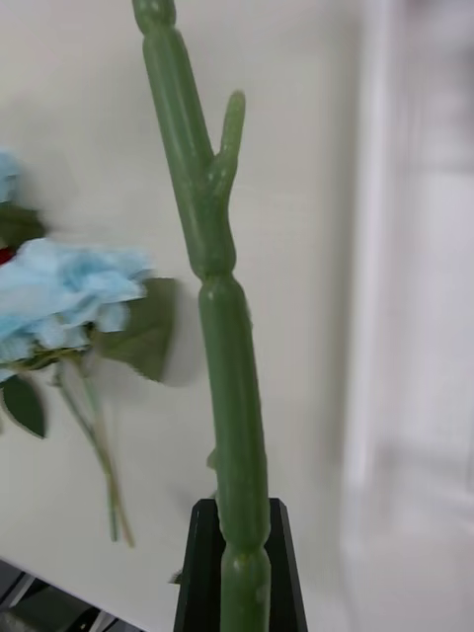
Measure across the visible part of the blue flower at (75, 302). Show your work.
Physical size ≈ 7.7 cm
Edges: (75, 247), (75, 347)
Size in pixels = 347 − 247 = 100 px
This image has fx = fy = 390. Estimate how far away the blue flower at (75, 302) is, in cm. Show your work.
Distance from the camera = focal length × physical size ÷ size in pixels = 390 × 7.7 ÷ 100 = 30.0 cm
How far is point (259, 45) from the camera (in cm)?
25.1
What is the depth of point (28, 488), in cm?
43.8
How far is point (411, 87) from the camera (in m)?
0.216
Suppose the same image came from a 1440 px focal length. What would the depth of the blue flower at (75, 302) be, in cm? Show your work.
Distance from the camera = focal length × physical size ÷ size in pixels = 1440 × 7.7 ÷ 100 = 110.9 cm
